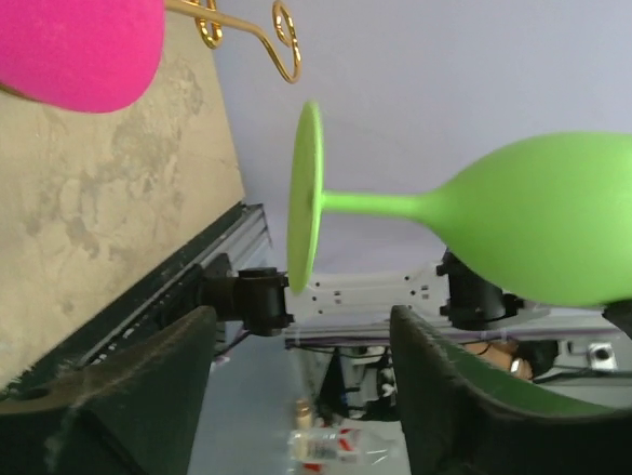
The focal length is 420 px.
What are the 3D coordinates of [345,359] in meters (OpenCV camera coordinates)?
(0.103, 0.428, 1.463)

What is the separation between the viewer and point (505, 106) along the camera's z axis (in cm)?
68.3

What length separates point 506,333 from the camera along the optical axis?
798 millimetres

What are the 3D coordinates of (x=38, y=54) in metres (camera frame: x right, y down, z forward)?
(-0.050, -0.033, 0.077)

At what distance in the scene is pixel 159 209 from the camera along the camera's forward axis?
1.788 ft

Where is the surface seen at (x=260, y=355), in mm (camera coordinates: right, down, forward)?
(-104, 222, 792)

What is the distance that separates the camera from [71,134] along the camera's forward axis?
0.417 m

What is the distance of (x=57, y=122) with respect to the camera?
0.403m

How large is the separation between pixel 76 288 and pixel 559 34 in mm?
731

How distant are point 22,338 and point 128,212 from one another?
180 millimetres

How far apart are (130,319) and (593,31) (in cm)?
75.3

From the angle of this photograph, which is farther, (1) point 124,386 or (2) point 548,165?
(2) point 548,165

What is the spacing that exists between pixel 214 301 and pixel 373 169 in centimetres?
37.9

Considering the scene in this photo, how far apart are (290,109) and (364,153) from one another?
15.7 centimetres

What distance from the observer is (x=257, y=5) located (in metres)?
0.715

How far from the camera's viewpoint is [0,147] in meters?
0.346

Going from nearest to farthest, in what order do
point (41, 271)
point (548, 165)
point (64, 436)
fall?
point (64, 436) → point (548, 165) → point (41, 271)

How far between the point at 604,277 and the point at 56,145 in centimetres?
44.2

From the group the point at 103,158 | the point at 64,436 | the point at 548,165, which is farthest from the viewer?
the point at 103,158

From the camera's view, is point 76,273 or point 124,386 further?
point 76,273

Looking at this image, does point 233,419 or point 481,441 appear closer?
point 481,441

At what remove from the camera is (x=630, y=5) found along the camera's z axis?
0.591 m

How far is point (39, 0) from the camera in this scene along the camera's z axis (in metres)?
0.079
